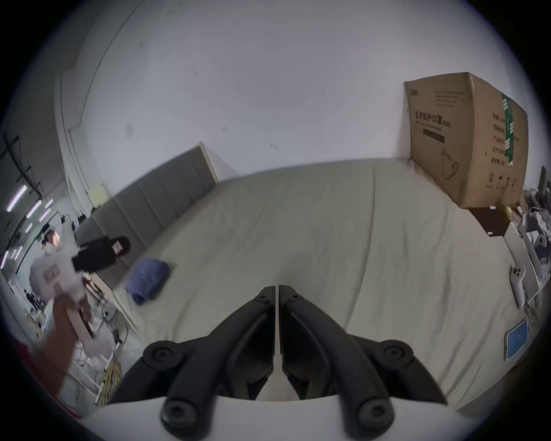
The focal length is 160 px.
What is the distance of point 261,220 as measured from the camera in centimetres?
62.6

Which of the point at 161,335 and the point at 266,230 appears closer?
the point at 161,335

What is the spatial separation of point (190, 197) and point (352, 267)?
3.648 feet

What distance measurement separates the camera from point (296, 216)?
579 mm

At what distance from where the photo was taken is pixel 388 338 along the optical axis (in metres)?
0.19

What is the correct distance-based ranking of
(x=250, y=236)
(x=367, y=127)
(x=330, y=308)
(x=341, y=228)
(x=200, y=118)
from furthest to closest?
(x=200, y=118), (x=367, y=127), (x=250, y=236), (x=341, y=228), (x=330, y=308)

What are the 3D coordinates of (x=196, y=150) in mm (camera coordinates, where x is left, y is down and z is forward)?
(624, -554, 1122)

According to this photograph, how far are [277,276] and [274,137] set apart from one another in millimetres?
950

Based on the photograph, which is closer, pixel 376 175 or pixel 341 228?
pixel 341 228

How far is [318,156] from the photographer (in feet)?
3.33

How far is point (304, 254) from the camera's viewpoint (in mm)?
428

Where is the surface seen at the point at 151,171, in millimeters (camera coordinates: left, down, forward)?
(758, -301, 782)

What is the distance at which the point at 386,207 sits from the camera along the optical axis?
1.570ft

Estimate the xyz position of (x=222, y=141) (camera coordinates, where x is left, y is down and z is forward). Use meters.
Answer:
(0.415, -0.620, 1.142)

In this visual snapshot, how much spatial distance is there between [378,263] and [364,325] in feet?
0.52

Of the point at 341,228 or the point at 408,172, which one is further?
the point at 408,172

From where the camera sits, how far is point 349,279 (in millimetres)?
327

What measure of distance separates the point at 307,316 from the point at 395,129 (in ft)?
3.83

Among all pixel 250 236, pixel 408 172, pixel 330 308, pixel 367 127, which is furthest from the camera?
pixel 367 127

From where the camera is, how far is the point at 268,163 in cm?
115.8

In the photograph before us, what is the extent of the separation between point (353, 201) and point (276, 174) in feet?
1.96

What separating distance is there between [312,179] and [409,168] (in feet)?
1.82

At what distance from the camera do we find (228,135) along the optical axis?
109.8cm
